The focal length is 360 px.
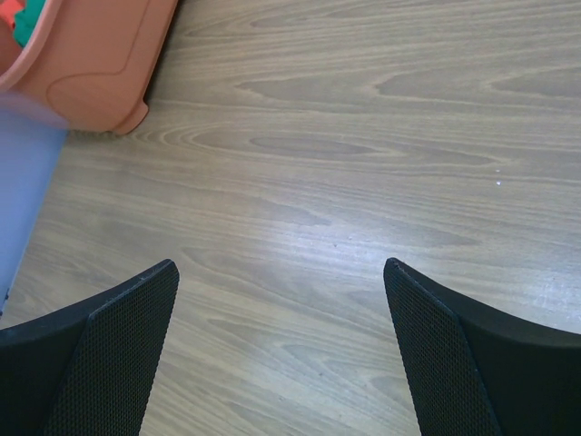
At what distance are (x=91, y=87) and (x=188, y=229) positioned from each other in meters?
0.220

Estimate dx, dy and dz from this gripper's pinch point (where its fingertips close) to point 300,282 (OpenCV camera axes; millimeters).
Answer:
(13, 44, 210)

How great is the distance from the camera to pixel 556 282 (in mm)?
265

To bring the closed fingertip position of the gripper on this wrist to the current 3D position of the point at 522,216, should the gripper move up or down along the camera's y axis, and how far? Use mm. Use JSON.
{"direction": "up", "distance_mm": 22}

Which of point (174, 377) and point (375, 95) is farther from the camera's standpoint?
point (174, 377)

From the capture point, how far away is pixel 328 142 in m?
0.382

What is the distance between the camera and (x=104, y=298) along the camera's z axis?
0.102 meters

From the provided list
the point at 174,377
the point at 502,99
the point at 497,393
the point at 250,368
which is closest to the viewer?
the point at 497,393

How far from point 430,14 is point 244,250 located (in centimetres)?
31.6

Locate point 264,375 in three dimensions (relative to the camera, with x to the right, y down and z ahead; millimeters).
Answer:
(-28, 155, 353)

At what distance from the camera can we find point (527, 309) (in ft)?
0.882

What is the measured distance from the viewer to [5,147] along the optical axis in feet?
1.947

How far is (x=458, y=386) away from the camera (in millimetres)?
83

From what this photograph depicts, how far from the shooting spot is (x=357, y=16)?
0.403 m

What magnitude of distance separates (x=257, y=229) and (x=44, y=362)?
1.075 ft

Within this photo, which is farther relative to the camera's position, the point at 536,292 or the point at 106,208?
the point at 106,208

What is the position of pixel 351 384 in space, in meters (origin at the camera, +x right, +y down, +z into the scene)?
(0.052, 0.146, 0.315)

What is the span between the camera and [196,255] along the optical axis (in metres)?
0.429

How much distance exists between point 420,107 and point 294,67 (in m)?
0.165

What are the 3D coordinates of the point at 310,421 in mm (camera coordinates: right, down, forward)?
(16, 184, 323)

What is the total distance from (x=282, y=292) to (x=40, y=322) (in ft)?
0.949

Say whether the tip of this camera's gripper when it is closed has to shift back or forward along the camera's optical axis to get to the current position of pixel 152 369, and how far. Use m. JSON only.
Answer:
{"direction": "back", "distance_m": 0.026}

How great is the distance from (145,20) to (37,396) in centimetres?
54.6

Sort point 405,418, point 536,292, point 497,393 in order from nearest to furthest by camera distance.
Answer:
point 497,393, point 536,292, point 405,418

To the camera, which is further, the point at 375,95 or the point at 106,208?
the point at 106,208

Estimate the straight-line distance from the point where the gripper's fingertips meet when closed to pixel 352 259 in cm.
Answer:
20.2

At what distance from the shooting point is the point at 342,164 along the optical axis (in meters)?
0.368
